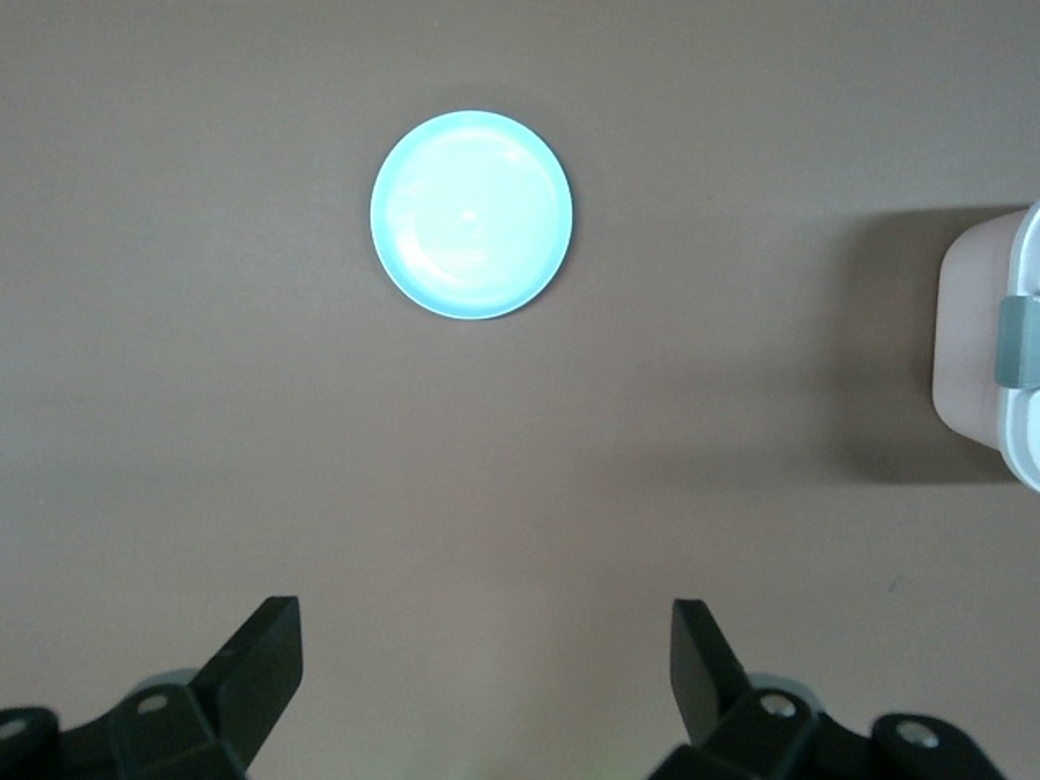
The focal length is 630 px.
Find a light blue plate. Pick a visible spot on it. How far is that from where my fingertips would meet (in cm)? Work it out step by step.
Where the fingertips would meet: pixel (485, 635), depth ≈ 16.4 cm
Light blue plate: pixel (472, 195), depth ≈ 57.9 cm
Forward = object depth - fingertip depth = 57.9 - 16.4 = 41.5 cm
Right of the fingertips ≈ -3.9 cm
Down from the fingertips ≈ -24.7 cm
Straight-line distance = √(forward² + right² + down²) = √(41.5² + (-3.9)² + (-24.7)²) = 48.5 cm
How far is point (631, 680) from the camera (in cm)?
64.9
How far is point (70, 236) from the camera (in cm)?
61.0
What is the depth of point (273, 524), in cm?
64.3
